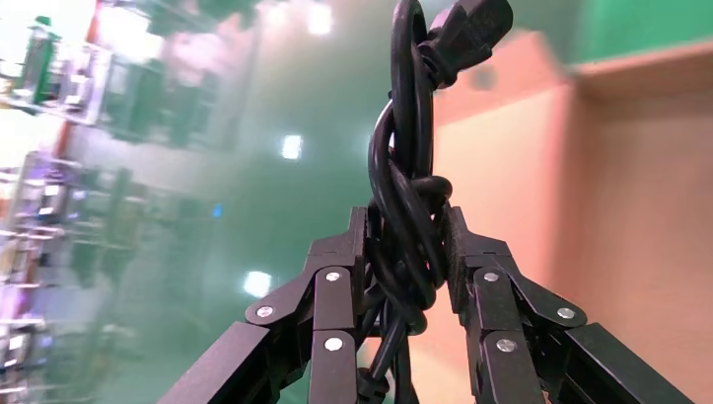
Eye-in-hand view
> Are the camera and point (711, 386) separated by more than 10cm?
Yes.
> Figure out the depth difference between point (642, 268) and the closer point (408, 204)
13.3cm.
> Out of point (591, 174) and point (368, 90), which is closer in?
Point (591, 174).
> At what distance from the camera does point (495, 276) appear?
11.6cm.
> Compute the depth of point (661, 304) in camera coordinates.
26.6cm.
> How much distance lies between point (711, 386) and point (495, 276), point to point?
23.4cm.
> What distance is there between point (408, 204) and point (642, 268)?
22.5cm.
